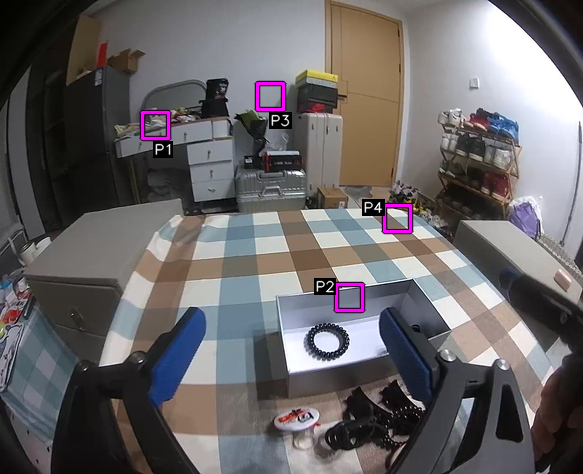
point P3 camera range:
167.9 cm
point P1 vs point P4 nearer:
point P4
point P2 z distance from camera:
26.0 cm
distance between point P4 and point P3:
176.3 cm
